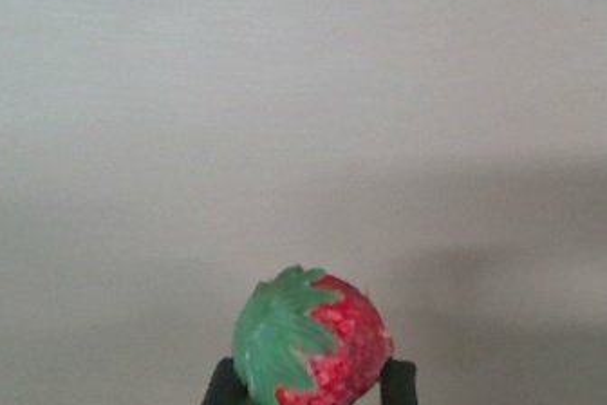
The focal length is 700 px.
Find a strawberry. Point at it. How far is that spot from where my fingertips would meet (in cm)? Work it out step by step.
Where the fingertips would meet: pixel (319, 402), depth ≈ 16.4 cm
Strawberry: pixel (311, 339), depth ≈ 13.8 cm
Forward = object depth - fingertip depth = 13.8 - 16.4 = -2.6 cm
Right of the fingertips ≈ 0.0 cm
Down from the fingertips ≈ -2.2 cm
Straight-line distance = √(forward² + right² + down²) = √((-2.6)² + 0.0² + (-2.2)²) = 3.4 cm
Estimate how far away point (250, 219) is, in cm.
24.0
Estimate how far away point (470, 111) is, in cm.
22.8
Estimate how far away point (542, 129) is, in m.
0.23
